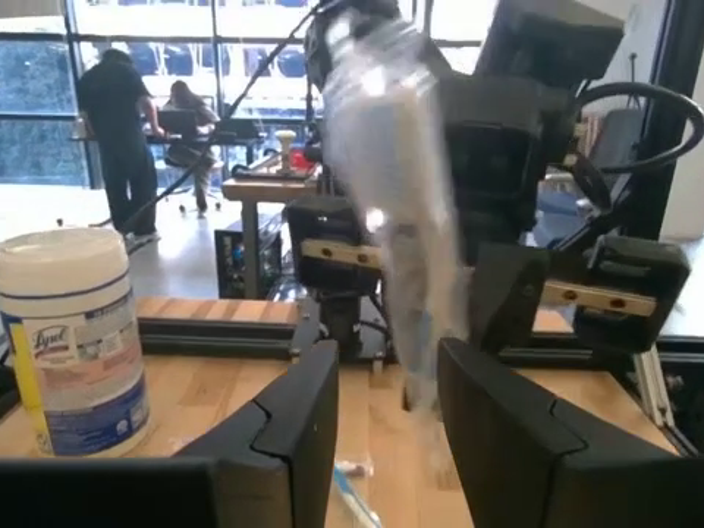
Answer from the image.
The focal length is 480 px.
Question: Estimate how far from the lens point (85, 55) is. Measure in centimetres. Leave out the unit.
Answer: 429.3

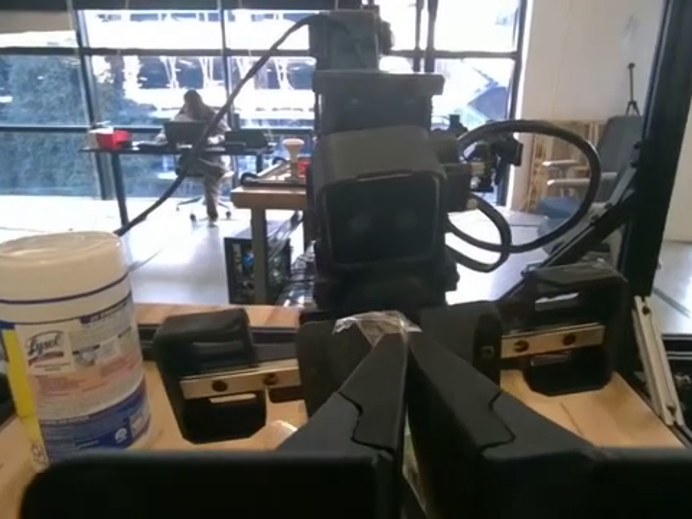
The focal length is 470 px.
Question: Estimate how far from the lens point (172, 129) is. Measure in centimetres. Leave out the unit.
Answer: 376.2

